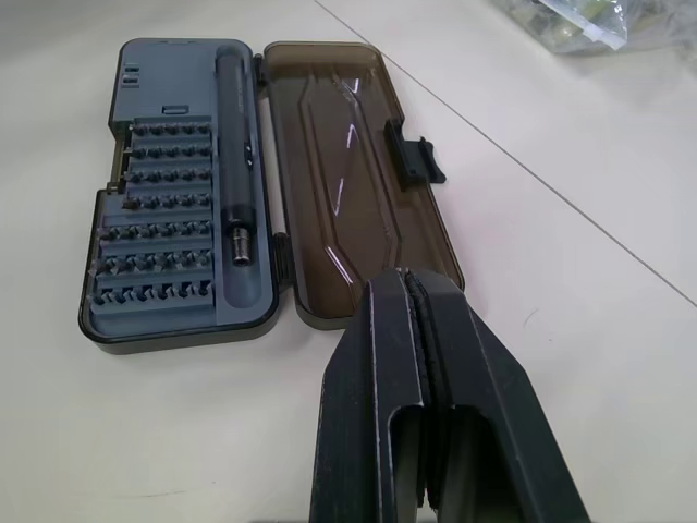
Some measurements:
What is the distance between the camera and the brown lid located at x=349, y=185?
24.4 cm
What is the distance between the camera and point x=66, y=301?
18.5 cm
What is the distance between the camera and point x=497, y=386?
6.1 cm
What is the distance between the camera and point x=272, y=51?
29.5 cm
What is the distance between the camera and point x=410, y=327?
6.9 cm
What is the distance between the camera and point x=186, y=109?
24.1 cm
